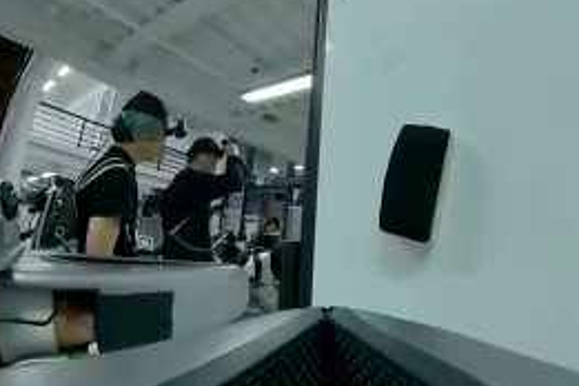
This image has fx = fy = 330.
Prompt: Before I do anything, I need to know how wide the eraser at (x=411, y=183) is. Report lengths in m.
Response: 0.052 meters

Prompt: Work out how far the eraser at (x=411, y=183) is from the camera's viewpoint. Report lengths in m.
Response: 0.310 meters

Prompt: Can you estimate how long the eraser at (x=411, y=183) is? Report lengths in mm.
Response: 110 millimeters

